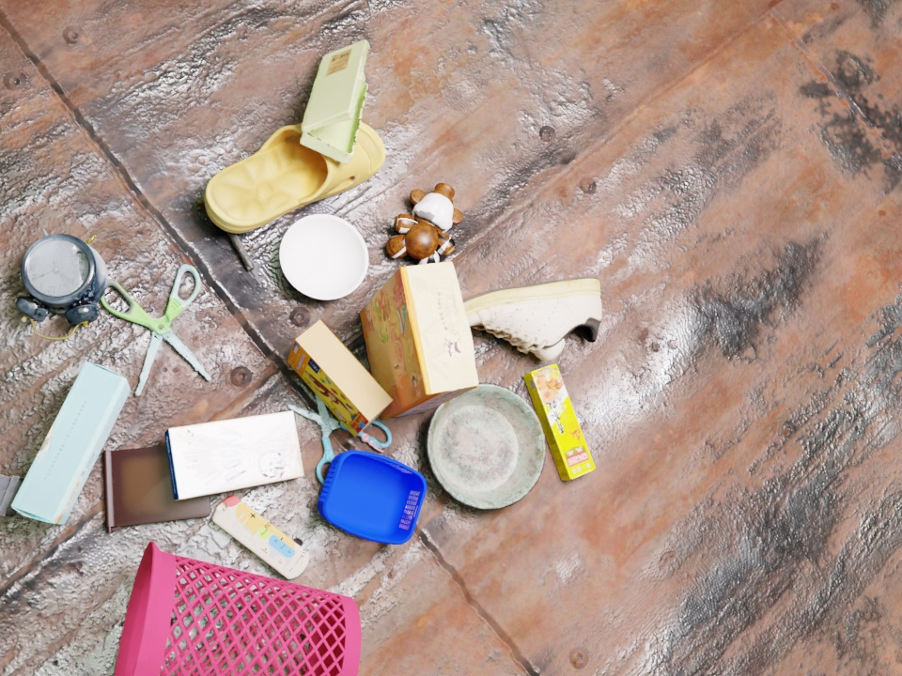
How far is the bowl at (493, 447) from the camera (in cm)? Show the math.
Opposite edges: (486, 384), (486, 509)
Actual size ~ 15.8 cm
Apparent size = 509 - 384 = 125 px
Focal length ~ 860 px
Distance = focal length * actual size / apparent size = 860 * 15.8 / 125 = 108.7 cm
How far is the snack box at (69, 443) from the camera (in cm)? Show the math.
Opposite edges: (111, 370), (32, 519)
Actual size ~ 18.4 cm
Apparent size = sqrt((111 - 32)**2 + (519 - 370)**2) = 169 px
Distance = focal length * actual size / apparent size = 860 * 18.4 / 169 = 93.6 cm
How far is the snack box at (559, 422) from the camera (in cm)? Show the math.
Opposite edges: (538, 368), (579, 477)
Actual size ~ 15.2 cm
Apparent size = sqrt((579 - 538)**2 + (477 - 368)**2) = 116 px
Distance = focal length * actual size / apparent size = 860 * 15.2 / 116 = 112.7 cm
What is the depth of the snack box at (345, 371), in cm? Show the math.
Opposite edges: (299, 336), (375, 419)
Actual size ~ 13.4 cm
Apparent size = sqrt((375 - 299)**2 + (419 - 336)**2) = 113 px
Distance = focal length * actual size / apparent size = 860 * 13.4 / 113 = 102.0 cm
